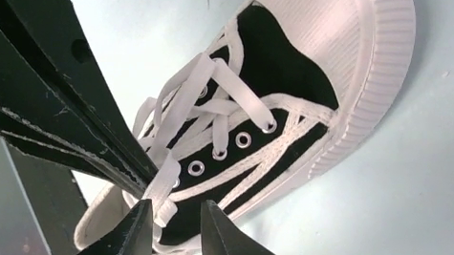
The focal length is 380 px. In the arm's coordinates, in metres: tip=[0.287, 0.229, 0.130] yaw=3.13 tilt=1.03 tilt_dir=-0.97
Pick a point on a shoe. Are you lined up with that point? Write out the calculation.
Shoe: pixel (301, 74)
Going straight down, the gripper lands at: (274, 182)
Gap right in the image ≈ 0.015 m
Gap up in the image ≈ 0.055 m
Image right, in the arm's axes = (cos(yaw), sin(yaw)) = (cos(3.13), sin(3.13)) = (-1.000, 0.012)
Image up, in the arm's axes = (-sin(yaw), cos(yaw)) = (-0.012, -1.000)
Move = gap right × image right + gap up × image up = 0.015 × (-1.000, 0.012) + 0.055 × (-0.012, -1.000) = (-0.016, -0.055) m
New position = tip + move = (0.287, 0.229) + (-0.016, -0.055) = (0.271, 0.174) m
Distance to move = √((-0.016)² + (-0.055)²) = 0.057 m
Lined up (within 0.02 m)? 0.057 ≥ 0.02, so no
